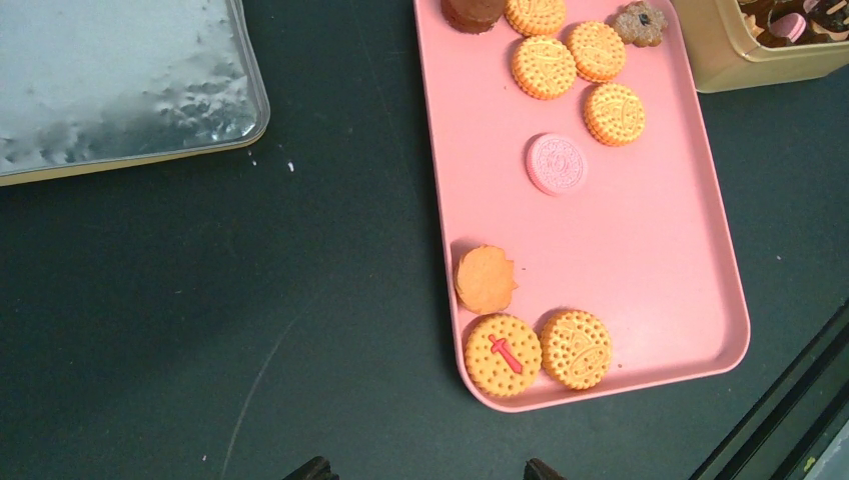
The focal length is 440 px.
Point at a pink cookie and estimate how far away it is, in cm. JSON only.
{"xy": [556, 162], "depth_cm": 29.7}
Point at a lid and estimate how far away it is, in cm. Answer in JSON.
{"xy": [131, 80], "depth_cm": 23.9}
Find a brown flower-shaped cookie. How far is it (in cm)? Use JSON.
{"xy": [638, 24], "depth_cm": 33.5}
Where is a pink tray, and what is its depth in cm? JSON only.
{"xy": [620, 249], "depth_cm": 30.3}
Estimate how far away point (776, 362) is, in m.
0.322
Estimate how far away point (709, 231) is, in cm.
32.4
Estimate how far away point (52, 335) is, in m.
0.212
